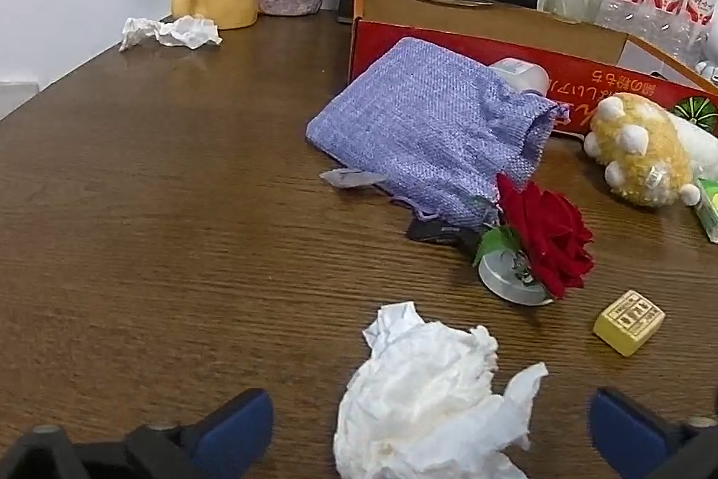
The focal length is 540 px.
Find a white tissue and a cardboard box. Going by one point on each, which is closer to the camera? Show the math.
White tissue: pixel (425, 431), depth ≈ 14.5 cm
Cardboard box: pixel (589, 63), depth ≈ 37.3 cm
Depths: 14.5 < 37.3
Closer: white tissue
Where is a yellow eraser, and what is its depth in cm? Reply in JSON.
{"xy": [629, 320], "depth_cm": 22.3}
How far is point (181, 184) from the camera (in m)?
0.27
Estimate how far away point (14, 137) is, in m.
0.29
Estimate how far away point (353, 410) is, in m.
0.15
